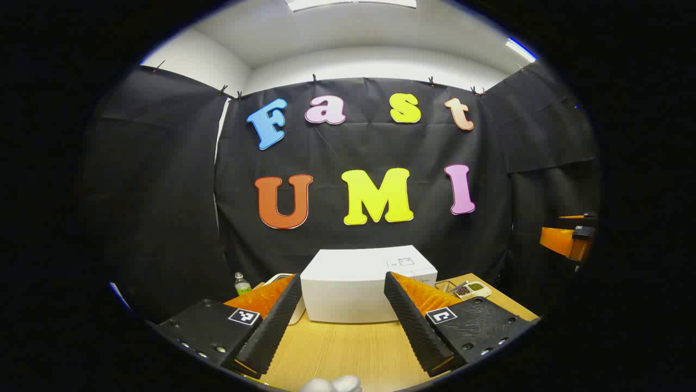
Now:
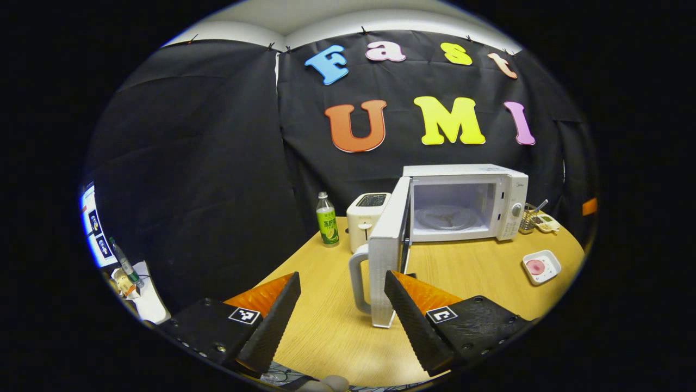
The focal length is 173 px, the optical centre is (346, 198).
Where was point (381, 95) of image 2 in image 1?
[310, 168]
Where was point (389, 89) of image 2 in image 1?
[319, 159]
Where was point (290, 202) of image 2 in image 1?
[222, 266]
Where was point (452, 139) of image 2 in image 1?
[376, 218]
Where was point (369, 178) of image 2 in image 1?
[292, 254]
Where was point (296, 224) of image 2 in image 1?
[228, 285]
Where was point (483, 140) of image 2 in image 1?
[410, 216]
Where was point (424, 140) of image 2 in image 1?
[346, 221]
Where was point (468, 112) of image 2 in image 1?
[399, 186]
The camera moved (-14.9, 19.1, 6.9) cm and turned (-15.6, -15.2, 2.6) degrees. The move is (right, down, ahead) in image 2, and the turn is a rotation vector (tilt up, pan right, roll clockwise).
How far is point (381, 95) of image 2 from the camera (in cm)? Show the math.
In image 1: (310, 168)
Lens distortion: too large to triangulate
Depth ≈ 70.4 cm
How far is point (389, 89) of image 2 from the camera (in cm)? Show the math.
In image 1: (319, 159)
Lens distortion: too large to triangulate
Depth ≈ 68.6 cm
